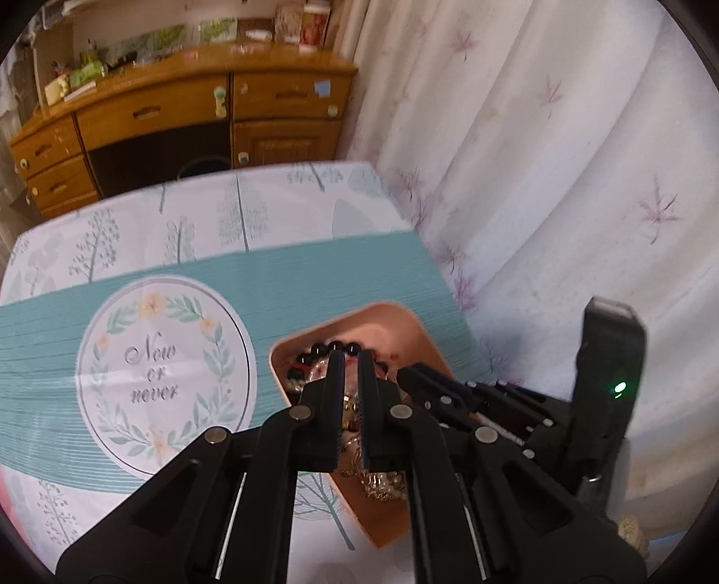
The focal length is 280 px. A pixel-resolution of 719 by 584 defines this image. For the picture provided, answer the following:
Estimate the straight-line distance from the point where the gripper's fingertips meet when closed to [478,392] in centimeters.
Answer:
9.9

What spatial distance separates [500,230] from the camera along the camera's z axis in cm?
38.0

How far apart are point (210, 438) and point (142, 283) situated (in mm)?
260

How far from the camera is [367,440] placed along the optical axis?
69 mm

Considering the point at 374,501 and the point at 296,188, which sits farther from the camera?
the point at 296,188

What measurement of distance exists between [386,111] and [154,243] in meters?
0.588

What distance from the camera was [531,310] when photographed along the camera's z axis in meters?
0.322

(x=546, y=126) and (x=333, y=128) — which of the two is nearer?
(x=546, y=126)

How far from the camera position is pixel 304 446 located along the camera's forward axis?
6.6 cm

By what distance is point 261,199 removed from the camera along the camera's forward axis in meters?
0.337

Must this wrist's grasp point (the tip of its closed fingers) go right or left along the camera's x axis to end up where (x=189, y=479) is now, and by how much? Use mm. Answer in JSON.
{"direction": "left", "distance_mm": 40}

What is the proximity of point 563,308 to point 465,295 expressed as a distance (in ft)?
0.771

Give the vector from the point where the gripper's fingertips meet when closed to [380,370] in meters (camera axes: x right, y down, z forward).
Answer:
(0.024, 0.040, 0.097)

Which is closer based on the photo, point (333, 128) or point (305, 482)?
point (305, 482)

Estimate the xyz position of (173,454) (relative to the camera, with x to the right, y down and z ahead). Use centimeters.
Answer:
(-15.1, 14.6, 16.4)

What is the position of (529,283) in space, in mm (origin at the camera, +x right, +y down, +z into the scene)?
(238, 1, 318)

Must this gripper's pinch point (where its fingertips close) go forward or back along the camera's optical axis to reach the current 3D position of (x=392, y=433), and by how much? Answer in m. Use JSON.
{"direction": "back", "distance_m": 0.059}

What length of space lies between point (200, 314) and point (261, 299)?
2.54 inches

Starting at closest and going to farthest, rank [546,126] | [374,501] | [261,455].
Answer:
[261,455], [374,501], [546,126]

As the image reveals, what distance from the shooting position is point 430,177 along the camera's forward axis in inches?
20.62

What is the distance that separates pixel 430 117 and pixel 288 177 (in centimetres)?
31.5

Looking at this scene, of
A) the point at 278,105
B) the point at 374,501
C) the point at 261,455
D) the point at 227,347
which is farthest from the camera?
the point at 278,105

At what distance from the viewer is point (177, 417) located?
183mm

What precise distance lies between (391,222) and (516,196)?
190 millimetres

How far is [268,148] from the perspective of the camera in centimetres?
75.6

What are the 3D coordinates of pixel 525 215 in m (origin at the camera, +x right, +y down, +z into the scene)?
(0.240, -0.094, 0.323)

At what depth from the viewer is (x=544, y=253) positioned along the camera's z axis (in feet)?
0.948
